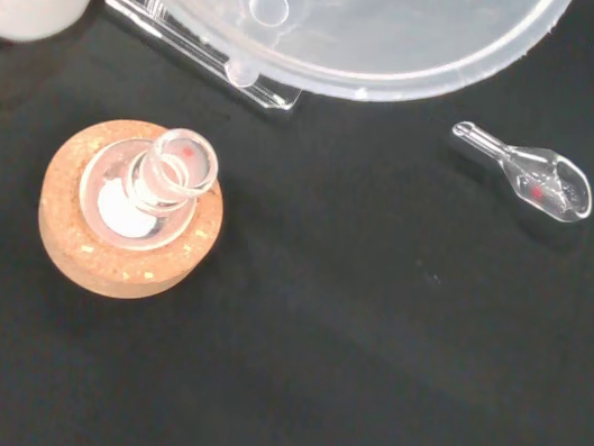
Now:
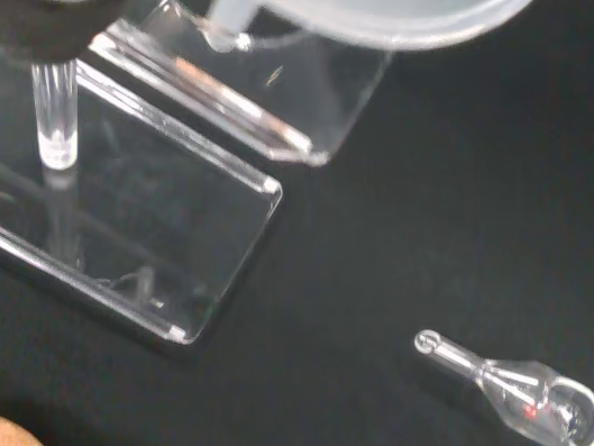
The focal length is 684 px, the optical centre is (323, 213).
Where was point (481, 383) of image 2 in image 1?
[502, 163]
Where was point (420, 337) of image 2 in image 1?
[457, 126]
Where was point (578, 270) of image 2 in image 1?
[568, 93]
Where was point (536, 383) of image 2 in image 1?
[545, 162]
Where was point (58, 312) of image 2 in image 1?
[185, 77]
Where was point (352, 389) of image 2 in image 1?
[408, 159]
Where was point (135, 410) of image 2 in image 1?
[250, 155]
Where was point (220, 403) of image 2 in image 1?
[312, 158]
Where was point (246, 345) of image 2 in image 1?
[327, 119]
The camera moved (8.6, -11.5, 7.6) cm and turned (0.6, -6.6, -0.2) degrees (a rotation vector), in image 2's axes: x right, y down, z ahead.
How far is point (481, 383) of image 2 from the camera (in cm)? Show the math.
Match in image 1: (502, 163)
Lens distortion: small
Without the rotation = (502, 163) rotated by (-0.6, 6.6, 0.2) degrees = (589, 169)
Disparity in y = 169 - 383 = -214 px
Pixels from centre = 169 - 213 = -44 px
Depth = (focal length * move down - pixels from centre * move ahead) / disparity = (684 * (-11.5) - (-44) * 7.6) / (-214) = (-7866 - (-334.4)) / (-214) = -7531.6 / (-214) = 35.2 cm
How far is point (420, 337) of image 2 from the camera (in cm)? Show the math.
Match in image 1: (457, 126)
Lens distortion: small
Without the rotation = (457, 126) rotated by (-0.6, 6.6, 0.2) degrees = (541, 131)
Disparity in y = 131 - 337 = -206 px
Pixels from centre = 131 - 213 = -82 px
Depth = (focal length * move down - pixels from centre * move ahead) / disparity = (684 * (-11.5) - (-82) * 7.6) / (-206) = (-7866 - (-623.2)) / (-206) = -7242.8 / (-206) = 35.2 cm
